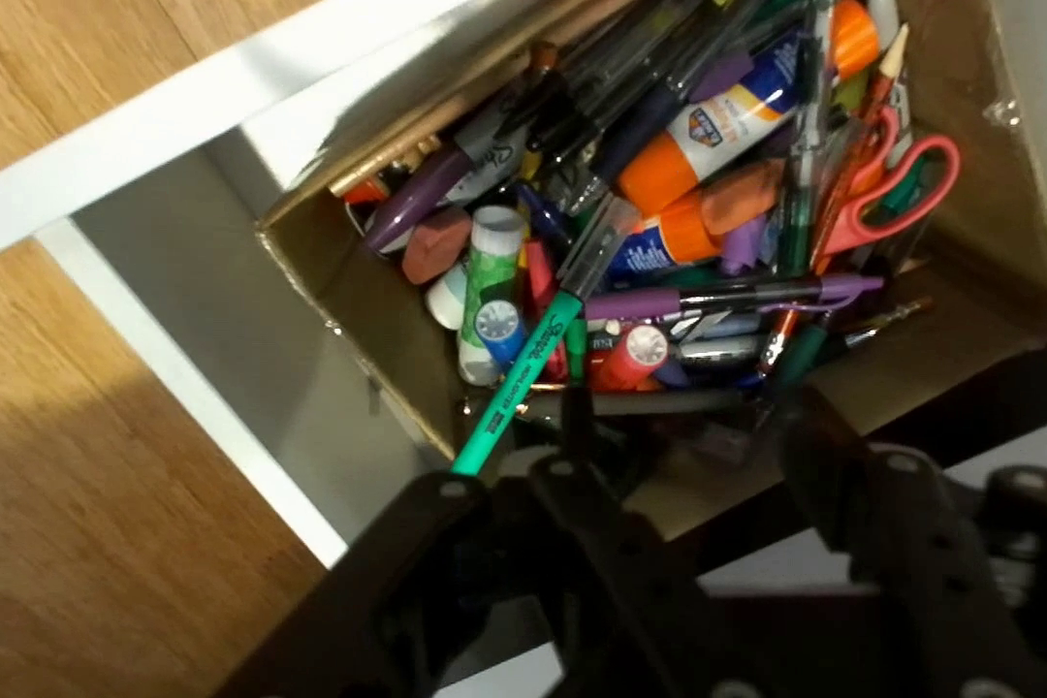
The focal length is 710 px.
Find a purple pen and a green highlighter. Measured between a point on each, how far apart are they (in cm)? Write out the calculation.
Purple pen: pixel (638, 303), depth ~ 28.2 cm
Green highlighter: pixel (617, 216), depth ~ 27.3 cm
Difference in the image plane ~ 3.4 cm
Depth difference = 28.2 - 27.3 = 0.9 cm
Total distance = sqrt(difference in the image plane**2 + depth difference**2) = sqrt(3.4**2 + 0.9**2) = 3.5 cm
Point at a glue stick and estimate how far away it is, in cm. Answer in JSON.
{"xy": [720, 124], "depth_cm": 26.4}
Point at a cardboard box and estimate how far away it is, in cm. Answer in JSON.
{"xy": [992, 277], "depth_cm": 29.5}
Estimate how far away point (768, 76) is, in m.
0.26
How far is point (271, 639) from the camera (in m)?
0.09
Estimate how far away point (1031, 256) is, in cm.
27.0
